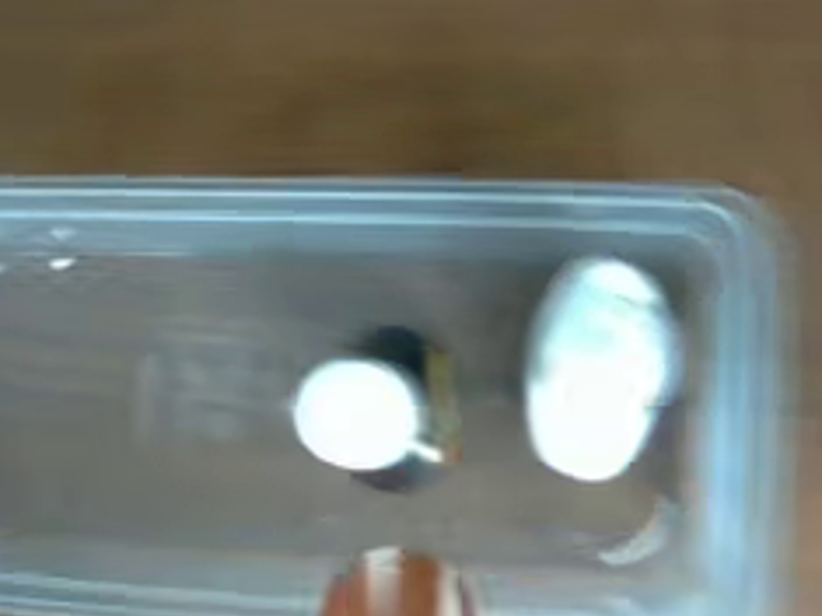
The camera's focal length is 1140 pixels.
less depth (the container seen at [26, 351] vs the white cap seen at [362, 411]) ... The white cap.
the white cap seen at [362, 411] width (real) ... 4cm.
